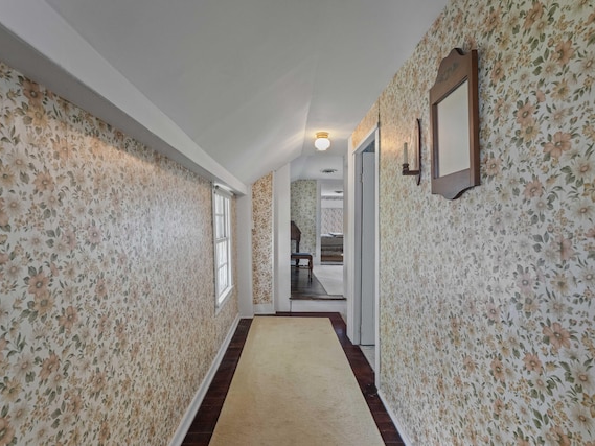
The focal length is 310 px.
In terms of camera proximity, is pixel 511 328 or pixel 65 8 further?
pixel 511 328

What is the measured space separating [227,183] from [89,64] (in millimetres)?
2100

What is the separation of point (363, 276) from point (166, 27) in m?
2.94

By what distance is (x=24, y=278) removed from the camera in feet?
2.45

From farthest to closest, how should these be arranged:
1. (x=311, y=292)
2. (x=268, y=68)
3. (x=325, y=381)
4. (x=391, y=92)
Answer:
1. (x=311, y=292)
2. (x=325, y=381)
3. (x=391, y=92)
4. (x=268, y=68)

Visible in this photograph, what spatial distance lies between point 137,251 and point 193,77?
0.76 meters

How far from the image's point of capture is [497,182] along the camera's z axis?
3.21ft

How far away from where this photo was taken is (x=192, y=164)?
1.86 metres

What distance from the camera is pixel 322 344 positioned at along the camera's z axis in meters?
3.32

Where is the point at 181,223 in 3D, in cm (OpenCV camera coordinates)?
(-74, 0, 197)

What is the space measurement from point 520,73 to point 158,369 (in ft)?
6.17

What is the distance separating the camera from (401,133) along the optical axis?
75.6 inches

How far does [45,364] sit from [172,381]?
108 centimetres

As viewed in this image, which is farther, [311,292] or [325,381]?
[311,292]

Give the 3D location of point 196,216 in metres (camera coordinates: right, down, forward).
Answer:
(-0.75, -0.05, 2.30)

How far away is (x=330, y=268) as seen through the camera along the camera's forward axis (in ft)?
24.6

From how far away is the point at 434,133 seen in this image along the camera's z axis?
1400 millimetres

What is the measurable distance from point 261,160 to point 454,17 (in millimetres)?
2207

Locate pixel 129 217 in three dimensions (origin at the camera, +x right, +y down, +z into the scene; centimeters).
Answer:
(-70, -2, 129)

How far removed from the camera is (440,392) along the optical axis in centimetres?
137

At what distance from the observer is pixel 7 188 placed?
27.5 inches

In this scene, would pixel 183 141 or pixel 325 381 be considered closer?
pixel 183 141

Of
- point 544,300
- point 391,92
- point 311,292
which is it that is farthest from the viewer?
point 311,292
